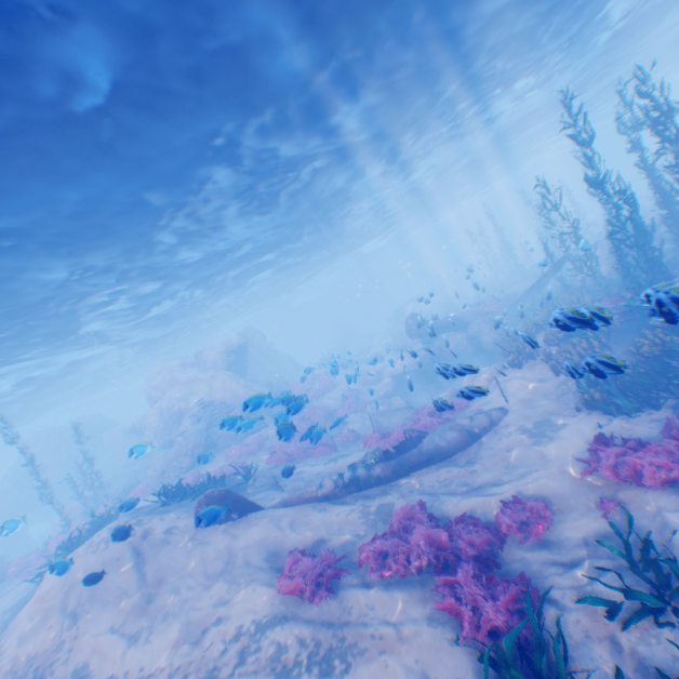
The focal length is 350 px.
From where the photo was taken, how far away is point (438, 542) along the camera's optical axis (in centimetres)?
713

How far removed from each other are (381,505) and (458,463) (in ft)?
9.11

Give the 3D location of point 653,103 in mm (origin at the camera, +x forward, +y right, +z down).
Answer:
(10628, 9604, -7229)

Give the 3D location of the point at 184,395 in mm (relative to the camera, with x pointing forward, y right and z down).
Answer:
(26621, -11981, 4292)

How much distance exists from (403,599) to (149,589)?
20.8 feet

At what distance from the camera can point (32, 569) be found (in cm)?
1722

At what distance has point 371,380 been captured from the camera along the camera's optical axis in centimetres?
2703

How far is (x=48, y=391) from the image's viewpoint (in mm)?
32922

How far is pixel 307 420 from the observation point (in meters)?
20.5

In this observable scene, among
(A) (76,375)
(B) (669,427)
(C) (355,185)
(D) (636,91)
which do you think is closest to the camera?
(B) (669,427)

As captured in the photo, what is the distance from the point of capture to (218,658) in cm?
637

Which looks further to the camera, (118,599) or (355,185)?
(355,185)

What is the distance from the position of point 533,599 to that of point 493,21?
18.2 metres

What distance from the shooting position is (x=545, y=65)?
776 inches

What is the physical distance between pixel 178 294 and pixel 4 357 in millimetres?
10208

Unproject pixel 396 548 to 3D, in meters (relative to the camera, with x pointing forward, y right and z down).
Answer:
(7.19, 1.17, 4.33)

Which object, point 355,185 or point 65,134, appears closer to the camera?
point 65,134

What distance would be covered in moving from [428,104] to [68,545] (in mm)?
24391

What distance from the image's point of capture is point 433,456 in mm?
11025

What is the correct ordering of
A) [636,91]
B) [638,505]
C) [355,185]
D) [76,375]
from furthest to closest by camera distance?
[76,375] → [355,185] → [636,91] → [638,505]

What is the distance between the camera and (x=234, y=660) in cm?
626

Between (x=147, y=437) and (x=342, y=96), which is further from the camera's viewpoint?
(x=147, y=437)

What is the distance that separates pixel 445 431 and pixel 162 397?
23408 mm
